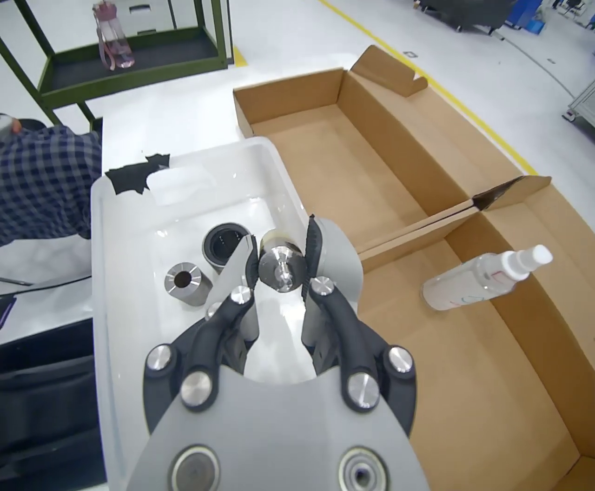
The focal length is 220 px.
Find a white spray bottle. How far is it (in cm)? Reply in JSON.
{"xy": [484, 279], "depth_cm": 19.3}
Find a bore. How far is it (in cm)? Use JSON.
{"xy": [185, 282], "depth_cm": 24.1}
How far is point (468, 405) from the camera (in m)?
0.228
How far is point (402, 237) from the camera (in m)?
0.241
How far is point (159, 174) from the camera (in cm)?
24.4
